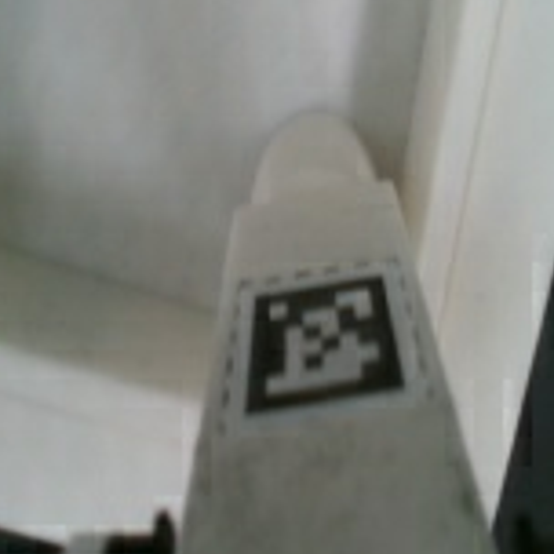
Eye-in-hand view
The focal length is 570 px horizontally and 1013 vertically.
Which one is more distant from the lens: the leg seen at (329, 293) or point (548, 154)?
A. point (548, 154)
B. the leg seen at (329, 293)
A. point (548, 154)
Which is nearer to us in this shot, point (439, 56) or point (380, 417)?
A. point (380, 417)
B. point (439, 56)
A. point (380, 417)
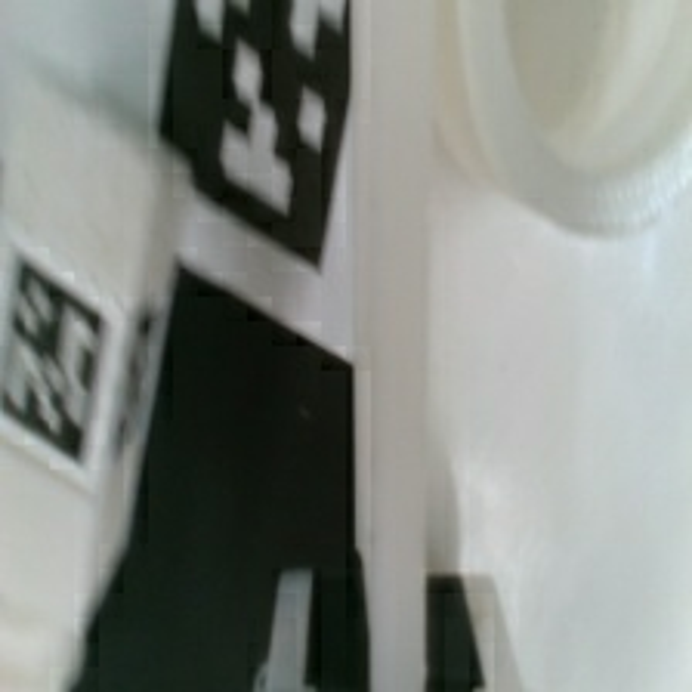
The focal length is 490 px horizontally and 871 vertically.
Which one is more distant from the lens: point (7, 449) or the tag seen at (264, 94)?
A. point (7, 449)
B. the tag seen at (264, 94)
B. the tag seen at (264, 94)
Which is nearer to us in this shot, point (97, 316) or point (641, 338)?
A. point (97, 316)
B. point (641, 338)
A. point (97, 316)
